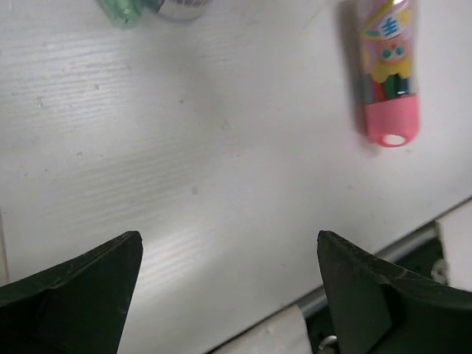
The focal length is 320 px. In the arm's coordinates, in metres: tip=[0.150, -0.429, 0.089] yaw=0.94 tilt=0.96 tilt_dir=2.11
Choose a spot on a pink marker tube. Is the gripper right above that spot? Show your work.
Pink marker tube: at (387, 21)
Going straight down, the gripper lands at: (174, 223)
Offset right in the picture ≈ 0.158 m
Offset up in the picture ≈ 0.154 m
Picture right, in the arm's axes = (cos(yaw), sin(yaw)) = (cos(0.94), sin(0.94)) = (0.590, 0.808)
Picture up, in the arm's axes = (-sin(yaw), cos(yaw)) = (-0.808, 0.590)
Move = offset right × picture right + offset up × picture up = 0.158 × (0.590, 0.808) + 0.154 × (-0.808, 0.590) = (-0.031, 0.219) m
Target = tip + move = (0.150, -0.429) + (-0.031, 0.219) = (0.119, -0.210) m
Length of the move = √((-0.031)² + 0.219²) = 0.221 m
Lined up (within 0.02 m)? 0.221 ≥ 0.02, so no
